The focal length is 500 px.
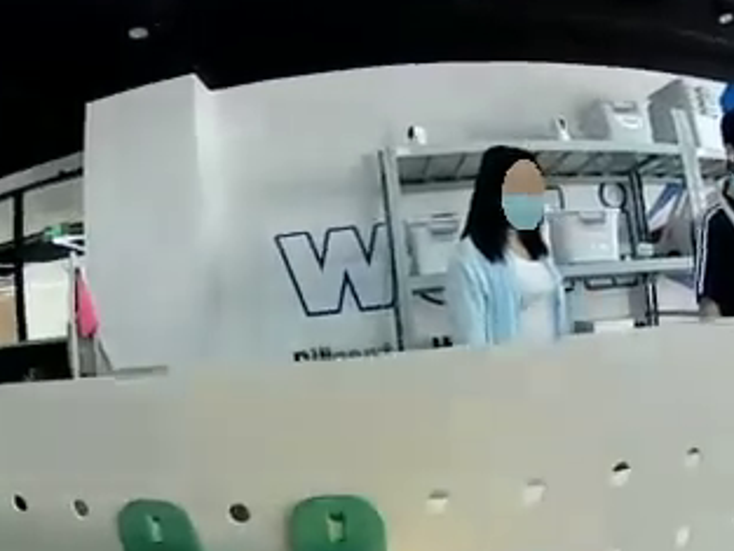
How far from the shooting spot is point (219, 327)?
2.542 metres

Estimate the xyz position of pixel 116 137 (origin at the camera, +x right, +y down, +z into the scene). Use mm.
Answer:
(-1416, -837, 2522)

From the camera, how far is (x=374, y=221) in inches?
103.97

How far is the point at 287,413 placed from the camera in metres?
0.114

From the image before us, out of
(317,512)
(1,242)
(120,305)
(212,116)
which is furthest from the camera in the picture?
(1,242)

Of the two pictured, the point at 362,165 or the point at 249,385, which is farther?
the point at 362,165

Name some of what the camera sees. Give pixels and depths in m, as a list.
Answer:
- green hook (336, 533): 0.111 m
- pegboard (678, 512): 0.111 m

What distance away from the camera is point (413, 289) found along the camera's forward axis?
2.096 m

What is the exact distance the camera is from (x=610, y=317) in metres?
2.479

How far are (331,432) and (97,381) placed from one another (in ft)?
0.212

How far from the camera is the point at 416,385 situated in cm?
11.4

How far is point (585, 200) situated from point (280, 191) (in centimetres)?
171.3

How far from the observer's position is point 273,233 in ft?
8.743

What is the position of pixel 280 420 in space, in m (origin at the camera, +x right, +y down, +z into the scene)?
(-0.021, 0.035, 0.114)

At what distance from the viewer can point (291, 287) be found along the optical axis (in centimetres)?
263.6

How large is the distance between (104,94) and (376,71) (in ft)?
5.446

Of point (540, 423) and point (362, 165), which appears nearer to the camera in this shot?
point (540, 423)

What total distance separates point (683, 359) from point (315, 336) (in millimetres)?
2542
